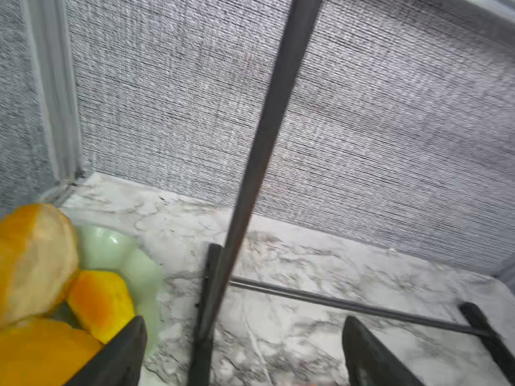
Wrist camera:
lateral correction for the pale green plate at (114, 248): Left.
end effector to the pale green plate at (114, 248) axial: 7.8 in.
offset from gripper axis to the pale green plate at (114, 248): Left: 6.9 in, down: 4.9 in.
